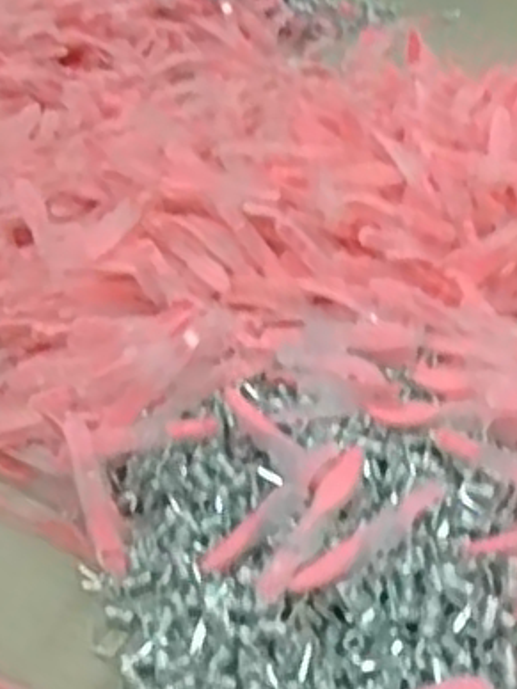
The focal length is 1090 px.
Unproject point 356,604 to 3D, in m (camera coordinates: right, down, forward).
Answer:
(0.039, 0.104, 0.435)

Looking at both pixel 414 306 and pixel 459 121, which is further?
pixel 459 121

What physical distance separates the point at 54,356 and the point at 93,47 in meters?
0.400

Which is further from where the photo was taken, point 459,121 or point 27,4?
point 27,4

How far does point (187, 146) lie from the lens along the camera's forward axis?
0.701 metres

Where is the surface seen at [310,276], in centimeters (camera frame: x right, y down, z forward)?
(2.9, -3.8, 60.3)

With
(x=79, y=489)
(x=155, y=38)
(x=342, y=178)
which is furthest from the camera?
(x=155, y=38)

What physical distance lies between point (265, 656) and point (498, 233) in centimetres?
29.2

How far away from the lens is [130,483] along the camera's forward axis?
51.8 cm

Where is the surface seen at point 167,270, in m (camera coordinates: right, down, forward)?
(-0.051, -0.041, 0.615)

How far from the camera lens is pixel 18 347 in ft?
2.003

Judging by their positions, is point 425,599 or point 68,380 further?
point 68,380

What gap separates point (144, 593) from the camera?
47.3cm

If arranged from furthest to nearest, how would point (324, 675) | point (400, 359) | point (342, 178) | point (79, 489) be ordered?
point (342, 178)
point (400, 359)
point (79, 489)
point (324, 675)

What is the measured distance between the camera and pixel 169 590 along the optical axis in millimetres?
472

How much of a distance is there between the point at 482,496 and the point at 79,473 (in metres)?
0.182

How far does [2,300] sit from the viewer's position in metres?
0.618

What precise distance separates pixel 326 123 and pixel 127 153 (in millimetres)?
133

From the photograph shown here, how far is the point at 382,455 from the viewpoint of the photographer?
1.623 feet

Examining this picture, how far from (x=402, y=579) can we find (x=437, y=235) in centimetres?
24.1

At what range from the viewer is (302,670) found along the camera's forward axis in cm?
42.7

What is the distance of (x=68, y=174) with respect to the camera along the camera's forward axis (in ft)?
2.288

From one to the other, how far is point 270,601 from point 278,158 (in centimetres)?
30.1
